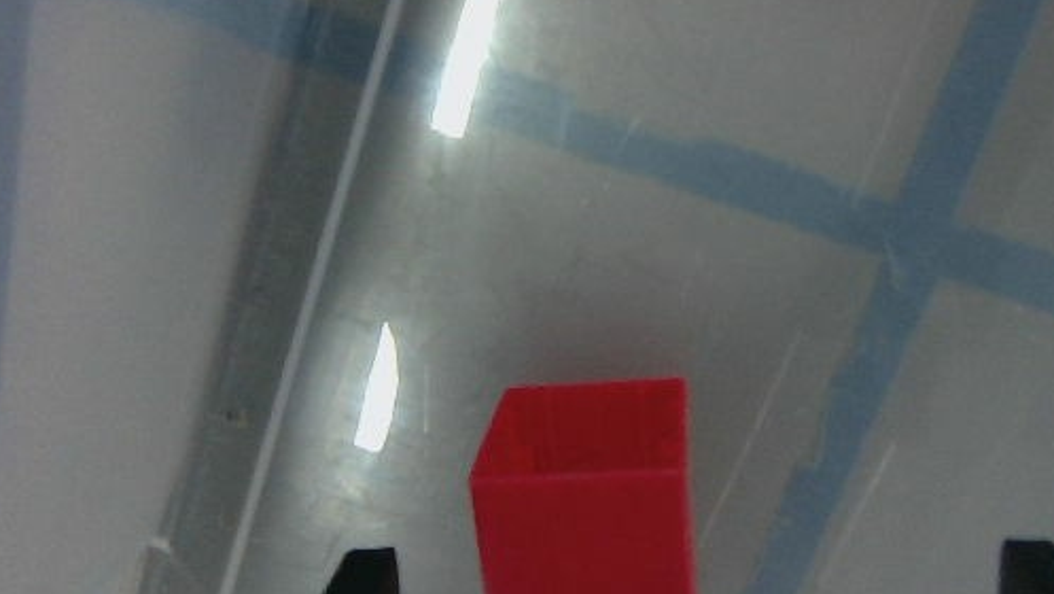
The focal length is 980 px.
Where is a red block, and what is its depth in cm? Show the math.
Location: (580, 493)
Edge pixels: (481, 557), (693, 546)
Span in pixels = √((693 - 481)² + (557 - 546)²) = 212 px
True span ≈ 3.0 cm
Depth = focal length × true span / span in pixels = 980 × 3.0 / 212 = 13.9 cm
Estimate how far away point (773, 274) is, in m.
0.165
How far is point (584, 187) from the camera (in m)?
0.163
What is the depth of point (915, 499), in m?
0.174
